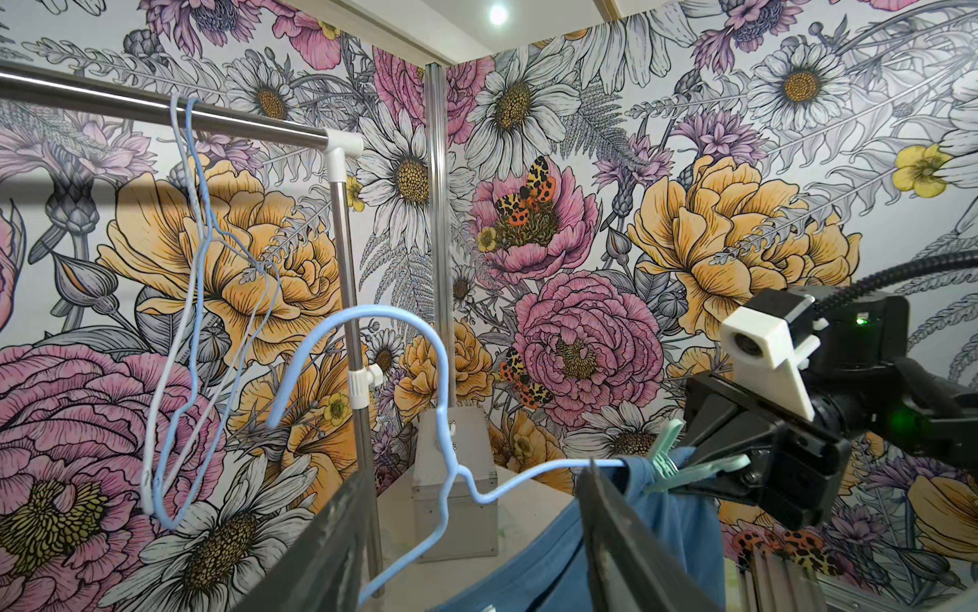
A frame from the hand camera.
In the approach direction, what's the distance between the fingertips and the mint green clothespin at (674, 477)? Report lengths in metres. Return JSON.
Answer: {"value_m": 0.085}
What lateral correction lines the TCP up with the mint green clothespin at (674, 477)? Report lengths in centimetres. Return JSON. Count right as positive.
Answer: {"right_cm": 12.6}
